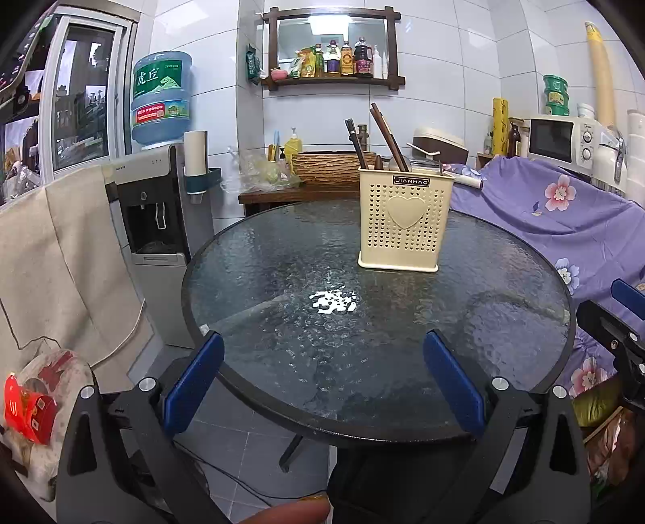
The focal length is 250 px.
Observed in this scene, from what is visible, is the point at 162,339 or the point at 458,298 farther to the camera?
the point at 162,339

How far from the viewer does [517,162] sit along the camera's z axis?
0.848 metres

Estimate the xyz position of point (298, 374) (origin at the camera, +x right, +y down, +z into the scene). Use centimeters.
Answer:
(-2.2, 10.7, 21.5)

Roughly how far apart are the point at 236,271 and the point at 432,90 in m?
1.421

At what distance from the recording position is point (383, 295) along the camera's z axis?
32.7 centimetres

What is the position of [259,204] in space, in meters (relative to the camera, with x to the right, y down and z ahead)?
(-0.268, -0.236, 1.016)

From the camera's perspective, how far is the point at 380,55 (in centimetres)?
97.7

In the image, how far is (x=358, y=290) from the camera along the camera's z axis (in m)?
0.339

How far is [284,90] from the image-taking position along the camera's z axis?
1.121 meters

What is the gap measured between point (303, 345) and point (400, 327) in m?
0.111

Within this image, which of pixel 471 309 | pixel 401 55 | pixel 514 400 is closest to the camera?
pixel 514 400

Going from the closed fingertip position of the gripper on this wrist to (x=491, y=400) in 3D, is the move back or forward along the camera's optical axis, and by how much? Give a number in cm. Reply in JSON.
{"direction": "back", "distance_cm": 7.1}

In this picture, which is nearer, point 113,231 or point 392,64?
point 113,231

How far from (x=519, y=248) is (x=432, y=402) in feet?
1.625

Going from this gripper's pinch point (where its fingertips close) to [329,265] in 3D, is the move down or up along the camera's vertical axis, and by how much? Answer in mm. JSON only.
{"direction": "up", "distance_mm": 27}

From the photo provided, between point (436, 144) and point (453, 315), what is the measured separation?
102.6 centimetres

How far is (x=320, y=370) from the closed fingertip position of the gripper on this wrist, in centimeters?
11.2

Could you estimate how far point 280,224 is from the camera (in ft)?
1.953

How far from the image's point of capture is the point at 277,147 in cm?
122.7

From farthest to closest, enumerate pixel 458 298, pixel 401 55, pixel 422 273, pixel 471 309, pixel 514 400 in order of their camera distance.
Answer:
pixel 401 55
pixel 422 273
pixel 458 298
pixel 471 309
pixel 514 400

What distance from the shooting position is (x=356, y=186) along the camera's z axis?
0.988 metres

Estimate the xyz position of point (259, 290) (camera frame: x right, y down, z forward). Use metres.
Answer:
(-0.089, 0.043, 0.342)

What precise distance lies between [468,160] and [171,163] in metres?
1.534

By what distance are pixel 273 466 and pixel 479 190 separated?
129.7 centimetres

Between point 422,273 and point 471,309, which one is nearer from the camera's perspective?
point 471,309

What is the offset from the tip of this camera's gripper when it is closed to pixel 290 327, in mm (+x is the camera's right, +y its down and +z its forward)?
(-36, 41, 144)

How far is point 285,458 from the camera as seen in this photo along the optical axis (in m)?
0.641
